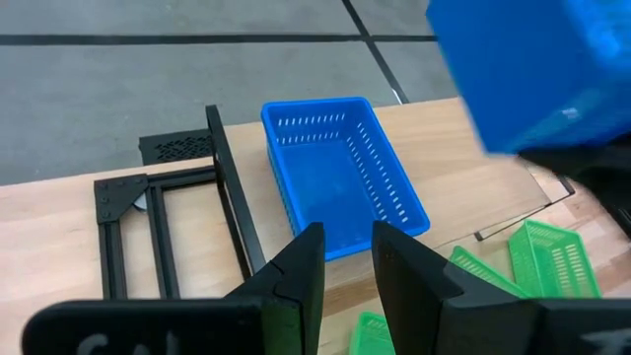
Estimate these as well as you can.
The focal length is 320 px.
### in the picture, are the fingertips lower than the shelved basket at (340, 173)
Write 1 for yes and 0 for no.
1

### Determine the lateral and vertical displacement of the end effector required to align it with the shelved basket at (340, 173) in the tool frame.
right: 0.012 m / down: 0.053 m

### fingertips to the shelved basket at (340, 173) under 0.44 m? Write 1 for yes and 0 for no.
1

